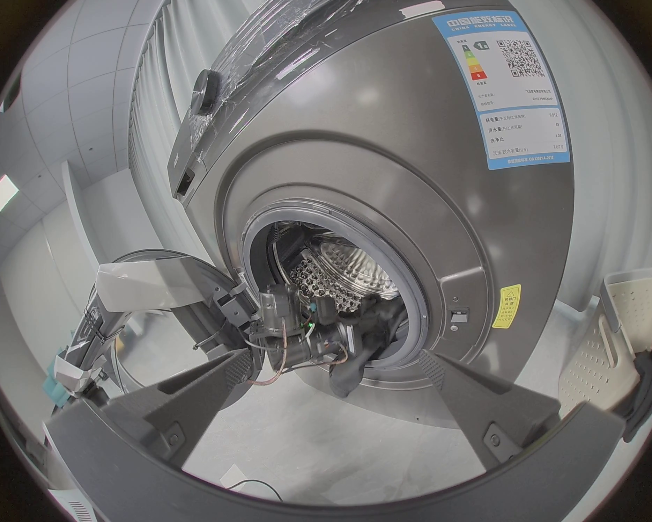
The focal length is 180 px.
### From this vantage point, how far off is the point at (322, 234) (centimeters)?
59.2 cm.

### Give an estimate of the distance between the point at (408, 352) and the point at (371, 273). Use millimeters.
359 mm.

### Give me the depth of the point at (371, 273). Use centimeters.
57.1 cm.

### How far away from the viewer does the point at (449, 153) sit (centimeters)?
9.3 cm.

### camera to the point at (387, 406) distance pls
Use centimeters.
36.9 cm.

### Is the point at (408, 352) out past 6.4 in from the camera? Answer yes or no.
Yes.

